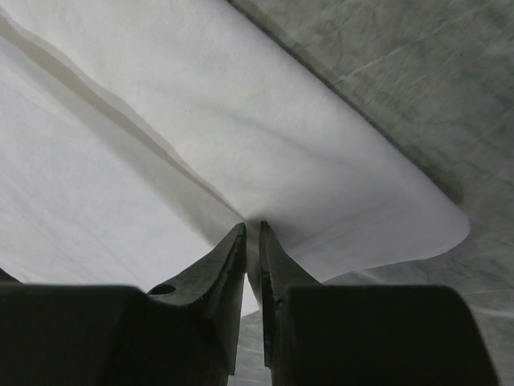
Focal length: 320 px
Aligning the TCP with the white cloth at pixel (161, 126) requires a shift to the left.
The white cloth has a depth from the camera of 13.3 centimeters.
